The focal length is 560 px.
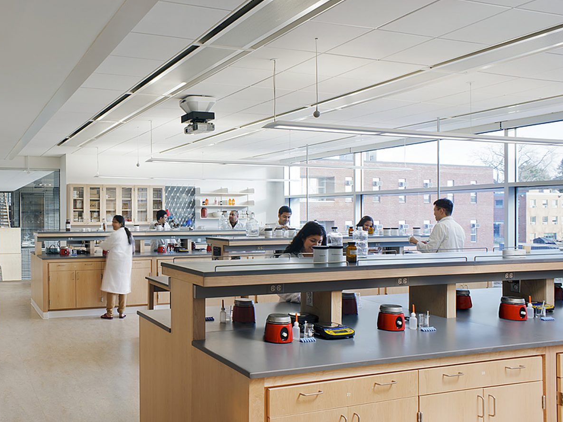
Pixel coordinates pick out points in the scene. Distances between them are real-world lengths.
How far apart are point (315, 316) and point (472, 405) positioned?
0.91m

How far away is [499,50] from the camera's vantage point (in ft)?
15.1

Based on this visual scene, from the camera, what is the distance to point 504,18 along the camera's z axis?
395 cm

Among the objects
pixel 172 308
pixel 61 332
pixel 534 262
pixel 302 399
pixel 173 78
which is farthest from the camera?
pixel 61 332

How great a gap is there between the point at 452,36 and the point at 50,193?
9235 mm

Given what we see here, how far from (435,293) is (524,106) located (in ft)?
14.3

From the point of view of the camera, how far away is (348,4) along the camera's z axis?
357cm

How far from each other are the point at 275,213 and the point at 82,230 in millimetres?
6004

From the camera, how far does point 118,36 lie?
3.69m

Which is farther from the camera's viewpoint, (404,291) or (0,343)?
(404,291)

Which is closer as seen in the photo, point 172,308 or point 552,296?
point 172,308

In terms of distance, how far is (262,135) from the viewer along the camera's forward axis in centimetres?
905

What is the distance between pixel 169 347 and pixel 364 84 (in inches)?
143

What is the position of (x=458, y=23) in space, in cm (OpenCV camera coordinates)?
(121, -129, 401)

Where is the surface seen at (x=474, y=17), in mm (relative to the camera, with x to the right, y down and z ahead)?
(1279, -1295, 3901)

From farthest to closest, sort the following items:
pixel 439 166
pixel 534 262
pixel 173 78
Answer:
1. pixel 439 166
2. pixel 173 78
3. pixel 534 262

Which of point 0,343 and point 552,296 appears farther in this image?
point 0,343

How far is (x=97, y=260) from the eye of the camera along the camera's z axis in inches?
306

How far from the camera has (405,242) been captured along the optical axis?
8.50m

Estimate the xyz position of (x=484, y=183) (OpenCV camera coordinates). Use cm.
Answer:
(298, -41, 866)

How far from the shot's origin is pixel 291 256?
145 inches

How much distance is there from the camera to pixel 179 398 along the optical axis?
113 inches

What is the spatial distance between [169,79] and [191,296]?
302 cm
